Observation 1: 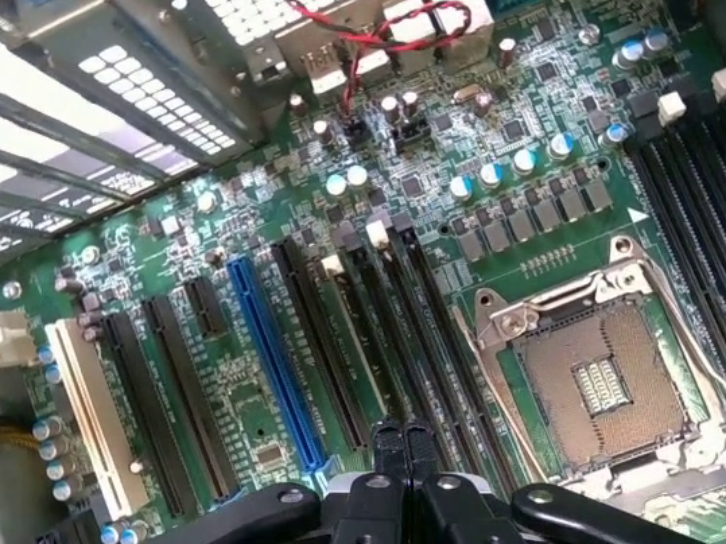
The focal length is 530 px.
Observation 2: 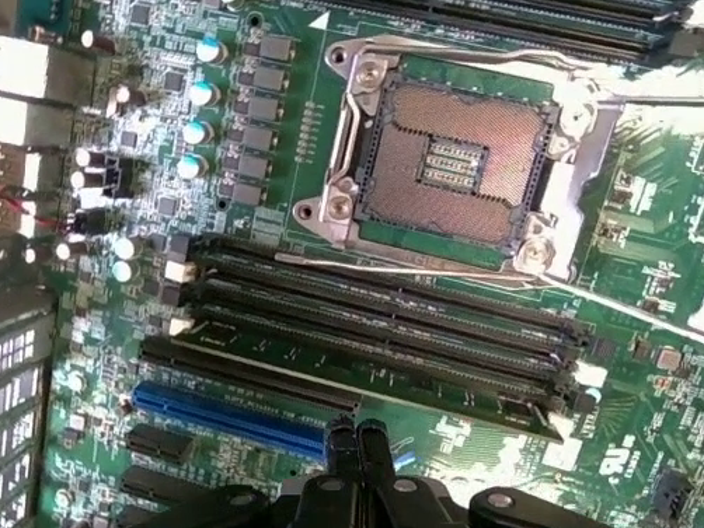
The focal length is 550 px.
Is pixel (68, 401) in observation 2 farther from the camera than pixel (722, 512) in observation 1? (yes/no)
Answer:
Yes.
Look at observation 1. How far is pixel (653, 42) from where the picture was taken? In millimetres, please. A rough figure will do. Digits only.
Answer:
203
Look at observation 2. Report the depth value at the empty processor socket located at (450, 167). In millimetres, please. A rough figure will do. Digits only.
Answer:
198
